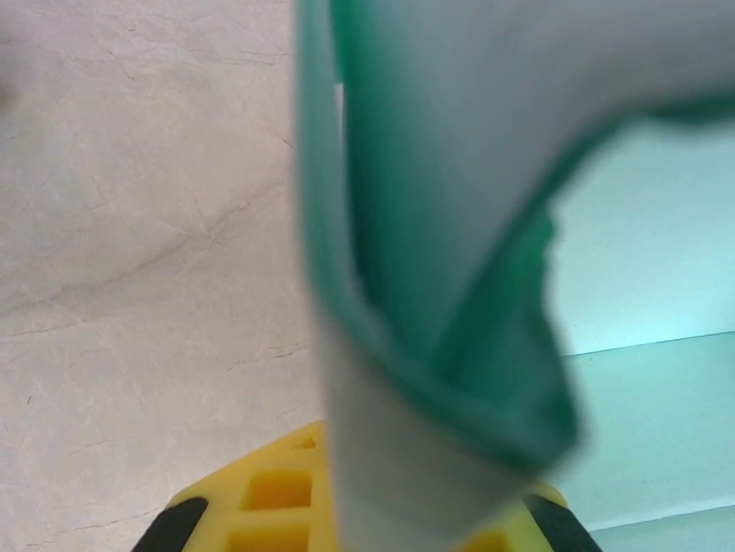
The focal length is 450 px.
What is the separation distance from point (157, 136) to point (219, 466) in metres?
0.171

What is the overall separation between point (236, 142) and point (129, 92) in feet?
0.203

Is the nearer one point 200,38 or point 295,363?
point 295,363

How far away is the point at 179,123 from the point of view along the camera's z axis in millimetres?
242

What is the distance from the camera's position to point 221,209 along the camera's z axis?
23.6 centimetres

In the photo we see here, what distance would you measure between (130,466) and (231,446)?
0.147 feet

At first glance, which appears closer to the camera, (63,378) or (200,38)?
(63,378)

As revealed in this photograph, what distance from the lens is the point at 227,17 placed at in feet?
0.857

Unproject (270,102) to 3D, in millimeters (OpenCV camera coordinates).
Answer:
(-51, -99, 255)

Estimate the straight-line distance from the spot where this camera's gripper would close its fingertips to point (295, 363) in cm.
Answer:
13.8

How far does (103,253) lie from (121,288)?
0.064ft

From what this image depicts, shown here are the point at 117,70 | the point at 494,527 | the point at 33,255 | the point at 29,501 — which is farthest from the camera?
the point at 117,70

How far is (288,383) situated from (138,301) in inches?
3.28

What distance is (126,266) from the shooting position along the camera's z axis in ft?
0.724

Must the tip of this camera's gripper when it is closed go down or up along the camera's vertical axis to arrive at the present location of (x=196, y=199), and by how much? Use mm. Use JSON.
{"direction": "up", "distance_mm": 76}

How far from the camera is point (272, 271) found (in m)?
0.235

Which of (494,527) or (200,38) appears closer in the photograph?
(494,527)

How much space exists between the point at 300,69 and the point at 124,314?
0.547 ft

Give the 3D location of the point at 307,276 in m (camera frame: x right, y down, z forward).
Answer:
(-0.028, -0.001, 0.238)

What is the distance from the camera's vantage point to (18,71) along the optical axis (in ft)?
0.756

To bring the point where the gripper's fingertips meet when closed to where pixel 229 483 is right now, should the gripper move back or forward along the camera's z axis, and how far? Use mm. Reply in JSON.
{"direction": "back", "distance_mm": 27}

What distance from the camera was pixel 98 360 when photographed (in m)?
0.209

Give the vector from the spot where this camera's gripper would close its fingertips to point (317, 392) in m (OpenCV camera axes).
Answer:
(-0.022, 0.022, 0.133)

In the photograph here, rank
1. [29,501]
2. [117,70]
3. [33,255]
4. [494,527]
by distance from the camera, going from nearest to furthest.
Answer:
1. [494,527]
2. [29,501]
3. [33,255]
4. [117,70]

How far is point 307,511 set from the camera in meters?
0.061

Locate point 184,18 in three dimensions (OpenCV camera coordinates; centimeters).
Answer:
(-10.1, -14.8, 25.6)

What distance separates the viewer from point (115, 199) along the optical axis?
0.226 metres
